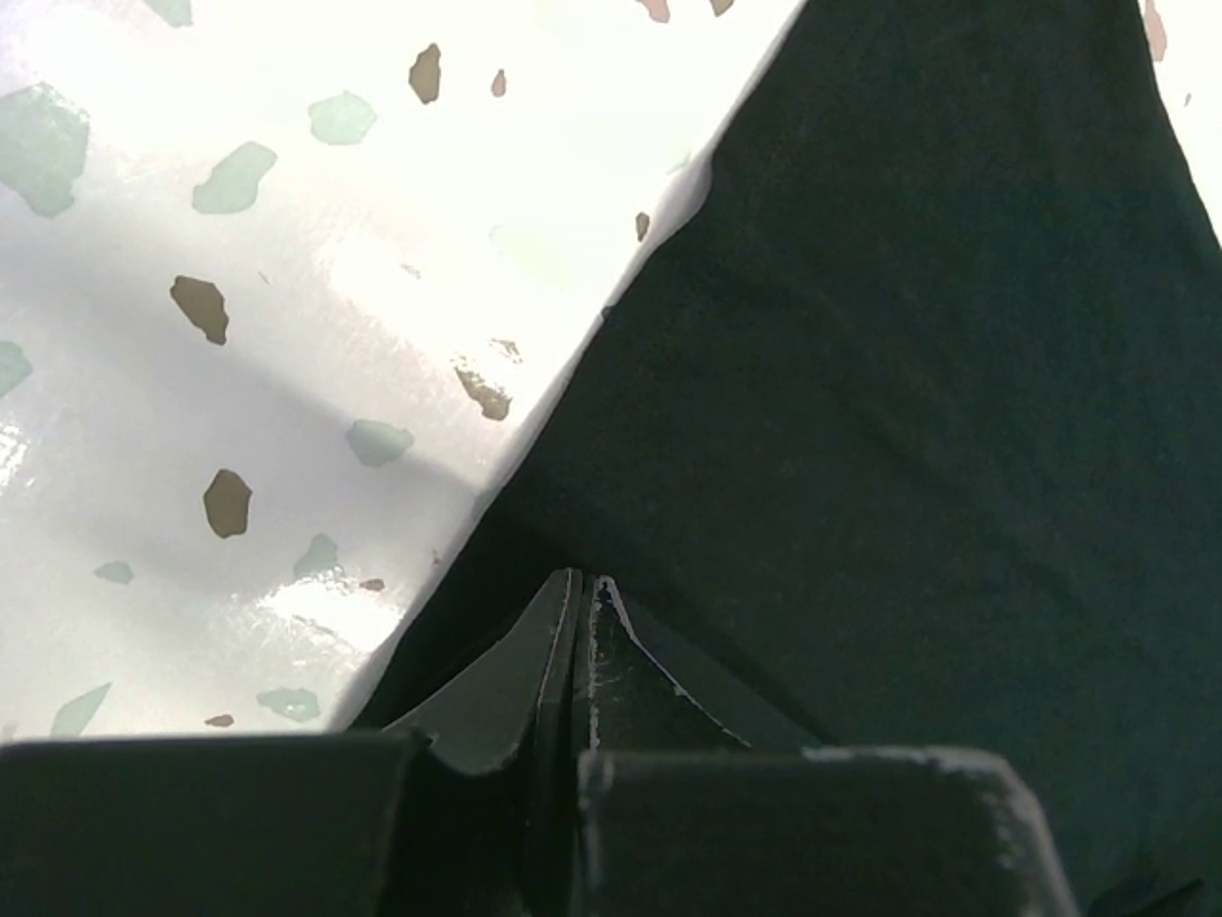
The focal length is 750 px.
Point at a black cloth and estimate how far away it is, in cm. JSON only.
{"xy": [888, 430], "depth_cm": 22.3}
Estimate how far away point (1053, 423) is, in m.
0.26
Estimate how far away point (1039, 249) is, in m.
0.23
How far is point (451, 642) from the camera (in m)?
0.18
